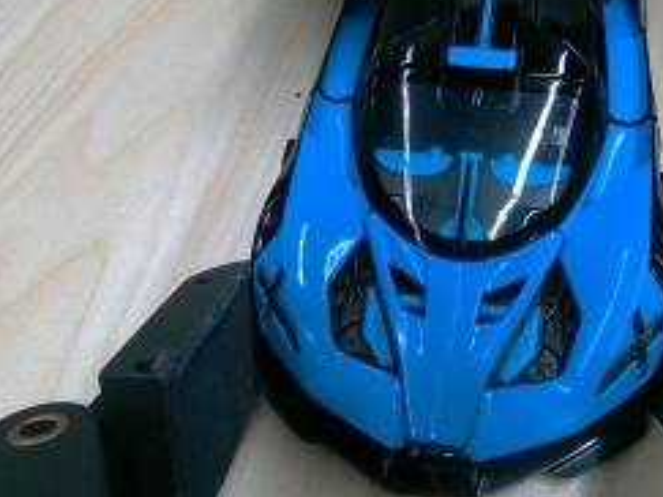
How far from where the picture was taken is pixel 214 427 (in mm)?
73

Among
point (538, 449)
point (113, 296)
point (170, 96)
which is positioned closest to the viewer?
point (538, 449)

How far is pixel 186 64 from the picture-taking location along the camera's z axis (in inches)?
6.16

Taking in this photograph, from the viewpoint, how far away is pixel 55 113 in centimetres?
15.3

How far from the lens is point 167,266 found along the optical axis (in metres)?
0.12

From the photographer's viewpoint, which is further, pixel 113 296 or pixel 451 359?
pixel 113 296

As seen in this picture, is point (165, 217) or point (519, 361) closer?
point (519, 361)

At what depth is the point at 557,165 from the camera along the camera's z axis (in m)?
0.08

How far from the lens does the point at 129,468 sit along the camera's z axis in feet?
0.21

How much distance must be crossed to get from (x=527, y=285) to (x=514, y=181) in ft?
0.05

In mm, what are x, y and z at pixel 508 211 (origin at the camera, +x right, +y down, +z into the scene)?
(25, -5, 82)

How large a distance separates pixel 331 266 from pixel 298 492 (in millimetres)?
42

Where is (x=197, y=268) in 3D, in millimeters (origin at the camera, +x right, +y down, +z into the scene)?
(-27, 4, 124)

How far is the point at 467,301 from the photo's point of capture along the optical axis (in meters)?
0.08

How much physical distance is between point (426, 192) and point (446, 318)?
0.062 feet

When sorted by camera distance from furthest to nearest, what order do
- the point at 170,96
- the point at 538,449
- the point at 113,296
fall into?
the point at 170,96, the point at 113,296, the point at 538,449

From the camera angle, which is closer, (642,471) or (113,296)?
(642,471)

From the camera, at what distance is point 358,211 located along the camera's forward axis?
0.09 metres

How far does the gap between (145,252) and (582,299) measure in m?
0.09

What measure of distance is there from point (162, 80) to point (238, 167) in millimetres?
37

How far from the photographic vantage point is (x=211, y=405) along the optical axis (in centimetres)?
7.3

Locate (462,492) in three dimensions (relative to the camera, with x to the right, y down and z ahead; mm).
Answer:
(17, 32, 74)
